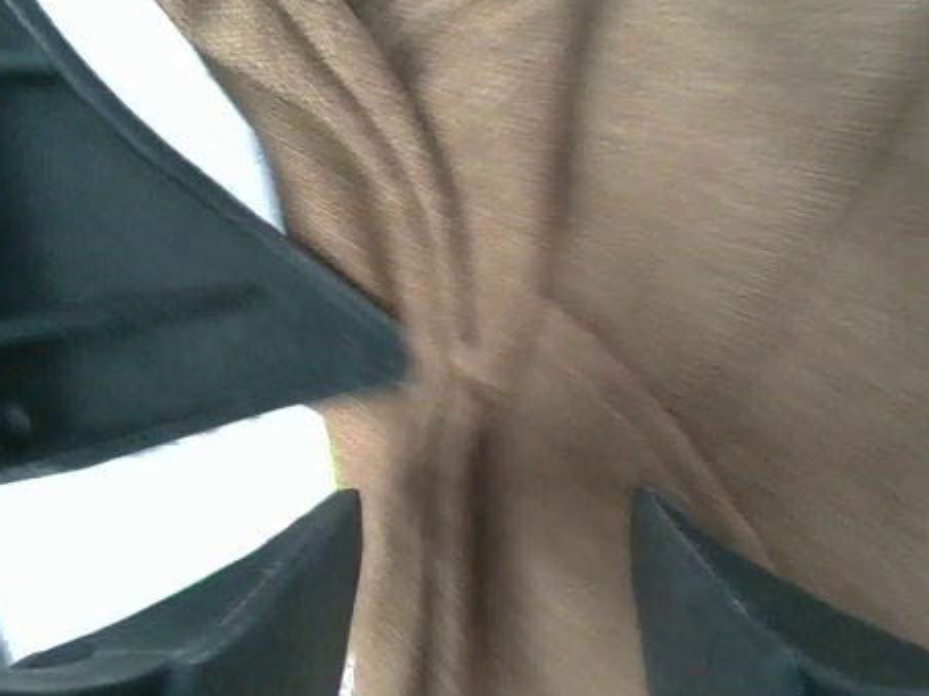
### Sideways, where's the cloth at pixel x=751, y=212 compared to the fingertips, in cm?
right by 4.4 cm

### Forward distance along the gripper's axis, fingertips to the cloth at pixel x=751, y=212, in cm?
3.2 cm

